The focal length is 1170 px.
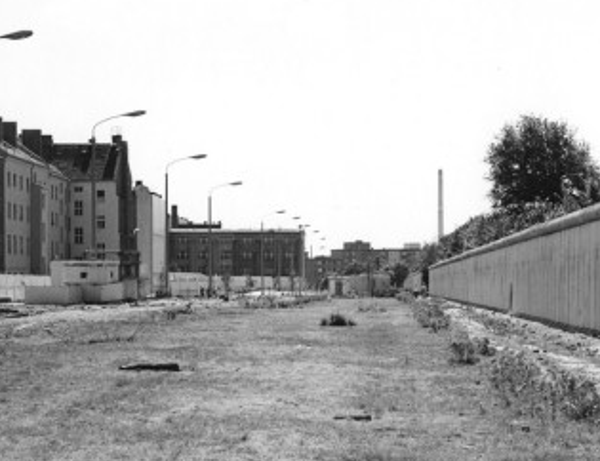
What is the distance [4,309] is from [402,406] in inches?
1472

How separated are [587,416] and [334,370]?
7.57 metres

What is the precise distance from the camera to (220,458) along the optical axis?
9295mm

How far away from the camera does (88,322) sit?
38.1 metres

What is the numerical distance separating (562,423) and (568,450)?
1.86m

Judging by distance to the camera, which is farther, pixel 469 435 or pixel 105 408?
pixel 105 408

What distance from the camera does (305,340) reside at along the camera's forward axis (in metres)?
28.6

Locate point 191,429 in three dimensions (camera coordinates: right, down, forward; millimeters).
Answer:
(-1017, 1876, 11079)

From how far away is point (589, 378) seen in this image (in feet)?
54.3

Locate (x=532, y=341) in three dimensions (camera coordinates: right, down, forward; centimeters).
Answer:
(570, 273, 2833)

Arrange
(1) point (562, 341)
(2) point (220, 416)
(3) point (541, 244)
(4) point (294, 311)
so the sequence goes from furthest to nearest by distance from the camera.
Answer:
1. (4) point (294, 311)
2. (3) point (541, 244)
3. (1) point (562, 341)
4. (2) point (220, 416)

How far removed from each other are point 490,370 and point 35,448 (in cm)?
1013

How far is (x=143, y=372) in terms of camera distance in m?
17.8

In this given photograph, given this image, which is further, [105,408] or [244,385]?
[244,385]

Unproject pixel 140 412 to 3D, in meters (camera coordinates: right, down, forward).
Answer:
(-1.68, 1.93, 12.50)

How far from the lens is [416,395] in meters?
14.6

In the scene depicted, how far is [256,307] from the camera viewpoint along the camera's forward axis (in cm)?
6434

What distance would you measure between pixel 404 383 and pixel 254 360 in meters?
4.82

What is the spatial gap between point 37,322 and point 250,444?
93.1 feet

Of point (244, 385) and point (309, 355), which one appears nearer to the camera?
point (244, 385)

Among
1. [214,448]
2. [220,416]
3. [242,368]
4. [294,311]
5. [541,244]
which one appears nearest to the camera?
[214,448]

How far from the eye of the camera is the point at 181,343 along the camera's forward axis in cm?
2622

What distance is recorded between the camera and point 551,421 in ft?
37.2
